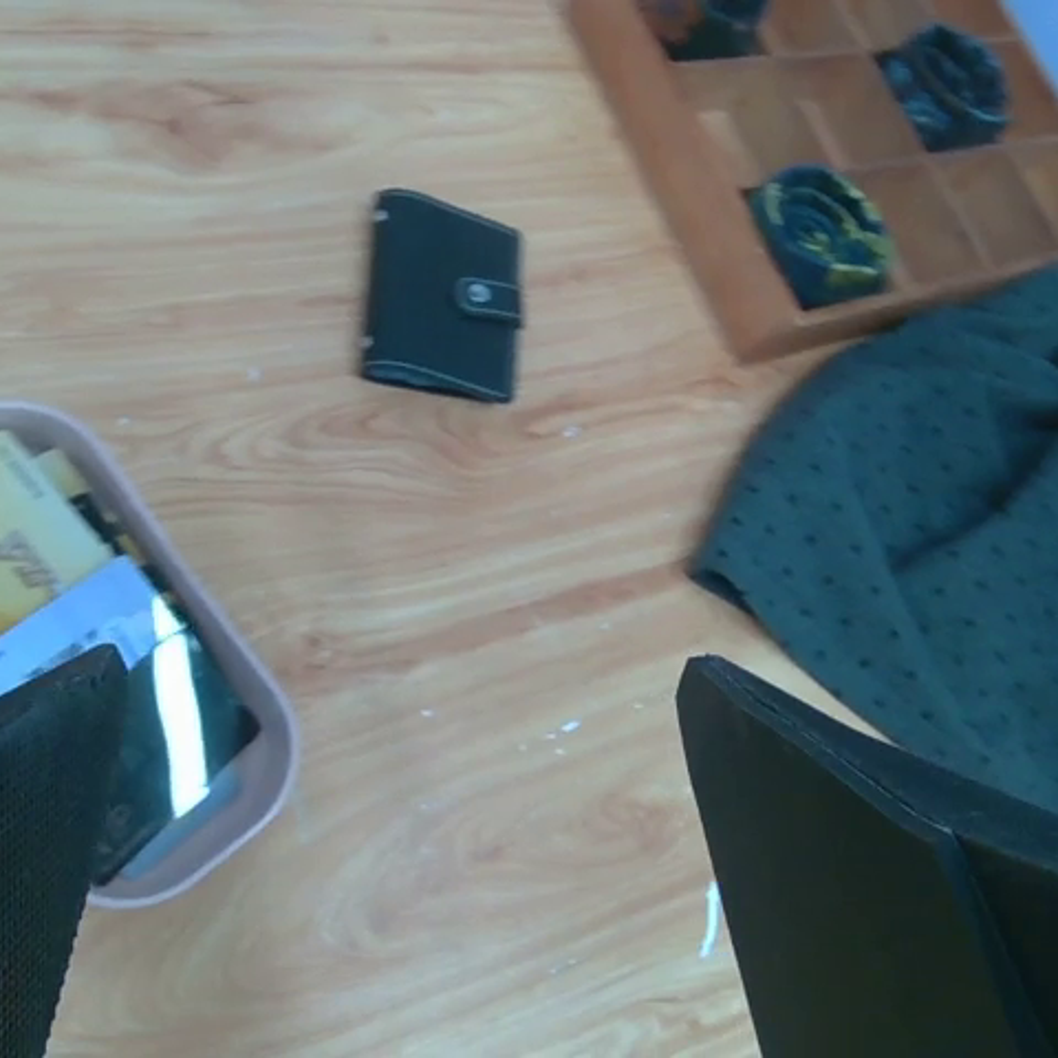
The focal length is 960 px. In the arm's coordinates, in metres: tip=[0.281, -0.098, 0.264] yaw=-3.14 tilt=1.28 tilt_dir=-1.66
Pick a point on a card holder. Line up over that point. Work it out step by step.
Card holder: pixel (444, 320)
Where the gripper would land: (206, 816)
Offset right in the image: about 0.088 m
Offset up in the image: about 0.239 m
Image right, in the arm's axes = (cos(yaw), sin(yaw)) = (cos(-3.14), sin(-3.14)) = (-1.000, -0.002)
Image up, in the arm's axes = (-sin(yaw), cos(yaw)) = (0.002, -1.000)
Move = offset right * image right + offset up * image up = 0.088 * (-1.000, -0.002) + 0.239 * (0.002, -1.000) = (-0.088, -0.239) m
Goal = tip + move = (0.281, -0.098) + (-0.088, -0.239) = (0.193, -0.337) m
Distance to move = sqrt((-0.088)^2 + (-0.239)^2) = 0.255 m
Lined up already (within 0.02 m)? 0.255 >= 0.02, so no
